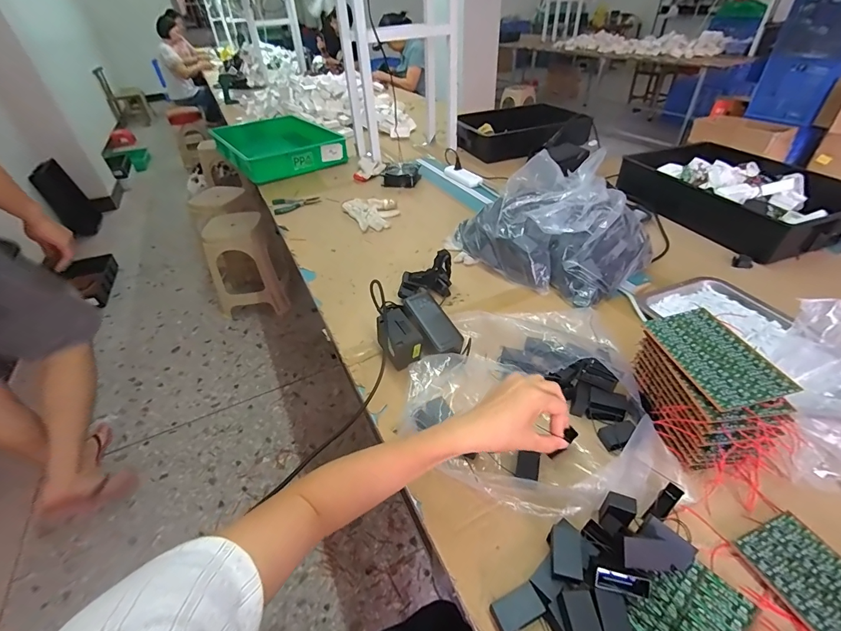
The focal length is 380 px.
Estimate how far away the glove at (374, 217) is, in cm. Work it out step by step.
Edges: (344, 211), (399, 210)
True span across the line of sight: about 15.8 cm
Apparent span = sqrt((399 - 344)^2 + (211 - 210)^2) = 55 px
Distance = focal length * true span / apparent span = 380 * 15.8 / 55 = 109.2 cm
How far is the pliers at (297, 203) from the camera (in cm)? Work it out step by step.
Edges: (272, 208), (320, 200)
True span across the line of sight: about 15.1 cm
Apparent span = sqrt((320 - 272)^2 + (208 - 200)^2) = 49 px
Distance = focal length * true span / apparent span = 380 * 15.1 / 49 = 117.1 cm
